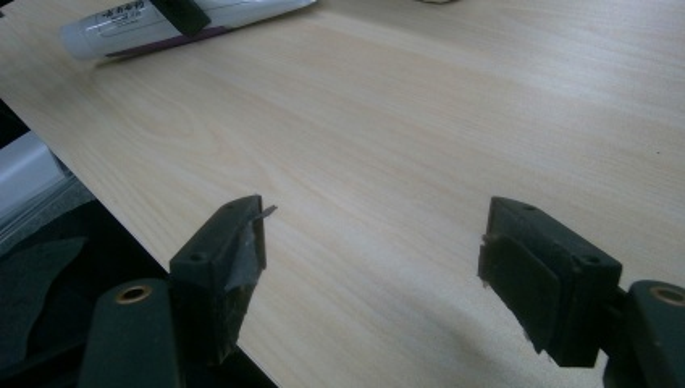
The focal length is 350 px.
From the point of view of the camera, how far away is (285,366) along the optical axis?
0.437ft

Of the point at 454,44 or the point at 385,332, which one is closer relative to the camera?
the point at 385,332

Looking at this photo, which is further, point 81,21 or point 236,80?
point 81,21

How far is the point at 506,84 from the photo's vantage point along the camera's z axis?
0.195 m

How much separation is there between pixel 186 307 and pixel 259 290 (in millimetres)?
87

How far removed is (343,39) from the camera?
0.812 ft

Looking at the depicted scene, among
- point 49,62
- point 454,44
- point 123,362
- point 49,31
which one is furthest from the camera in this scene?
point 49,31

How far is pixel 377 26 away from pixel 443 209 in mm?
157

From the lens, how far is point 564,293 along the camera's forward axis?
67mm

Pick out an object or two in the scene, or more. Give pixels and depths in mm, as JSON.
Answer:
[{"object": "tube", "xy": [163, 21], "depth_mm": 260}]

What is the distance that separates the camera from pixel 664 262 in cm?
13.0

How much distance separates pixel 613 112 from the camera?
17.2 centimetres

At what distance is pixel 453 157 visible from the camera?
0.173m

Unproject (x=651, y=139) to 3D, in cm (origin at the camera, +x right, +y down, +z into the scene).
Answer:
(14.2, -2.5, 15.9)

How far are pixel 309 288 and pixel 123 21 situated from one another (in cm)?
25.5

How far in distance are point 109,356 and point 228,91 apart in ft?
0.695

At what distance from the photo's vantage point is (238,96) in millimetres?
232

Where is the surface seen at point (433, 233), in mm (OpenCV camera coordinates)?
(40, 17, 153)
